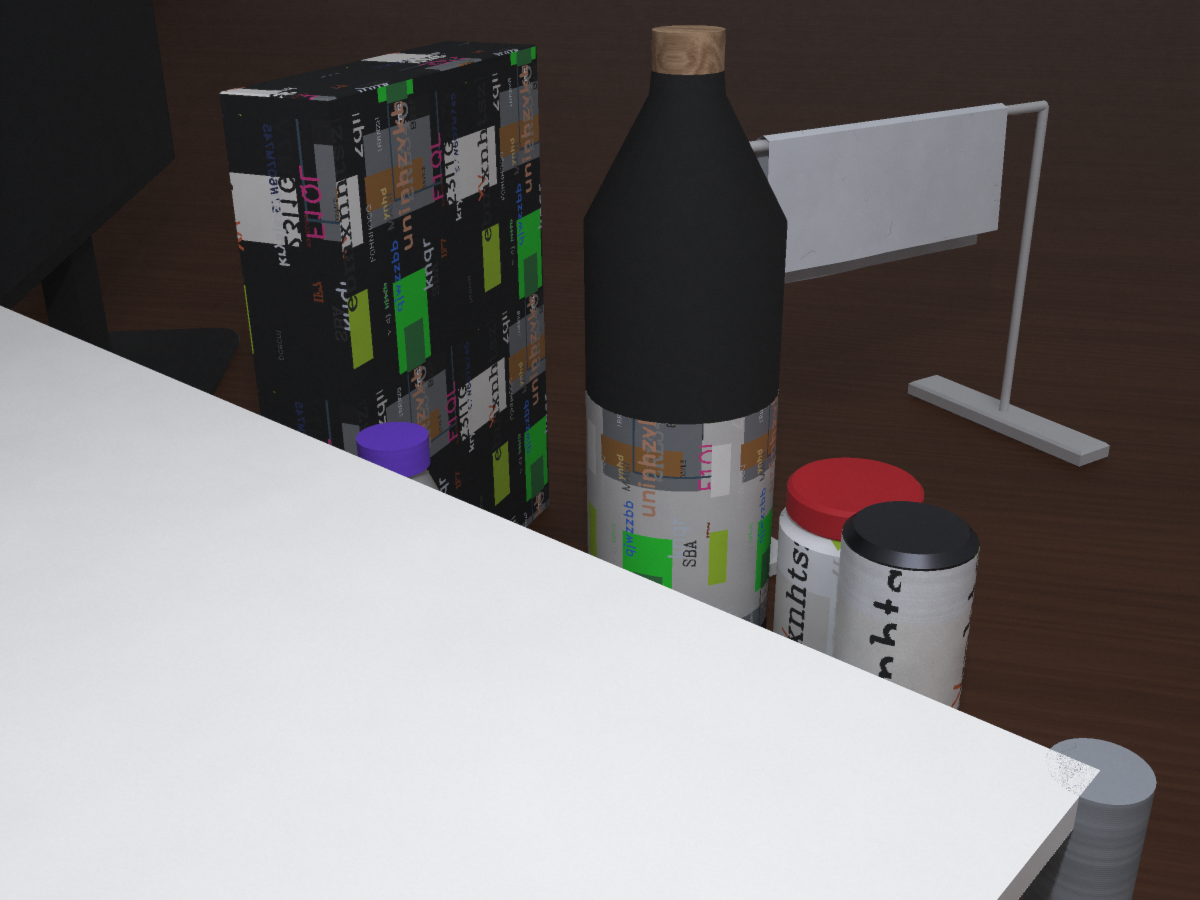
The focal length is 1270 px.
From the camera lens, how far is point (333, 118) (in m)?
0.536

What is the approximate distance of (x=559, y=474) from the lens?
2.811 ft

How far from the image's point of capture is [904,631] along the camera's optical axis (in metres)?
0.488

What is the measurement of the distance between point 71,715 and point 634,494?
0.347 m

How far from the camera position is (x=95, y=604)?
0.269 meters

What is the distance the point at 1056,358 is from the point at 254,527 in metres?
0.887

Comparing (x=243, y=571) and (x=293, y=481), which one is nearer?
(x=243, y=571)

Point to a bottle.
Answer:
(685, 339)

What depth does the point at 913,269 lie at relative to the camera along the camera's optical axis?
129.3 cm

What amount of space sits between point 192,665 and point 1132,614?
1.894 feet

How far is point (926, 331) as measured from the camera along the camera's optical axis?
1.118m

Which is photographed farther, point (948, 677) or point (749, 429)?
point (749, 429)

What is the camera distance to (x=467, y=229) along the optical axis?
65.8 cm

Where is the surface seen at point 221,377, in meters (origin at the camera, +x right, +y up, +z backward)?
(-0.304, 0.058, -1.020)

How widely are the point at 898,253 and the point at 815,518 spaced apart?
0.327 meters

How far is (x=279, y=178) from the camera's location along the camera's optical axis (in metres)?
0.557

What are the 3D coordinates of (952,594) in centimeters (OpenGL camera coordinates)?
(13.5, -5.5, -48.4)
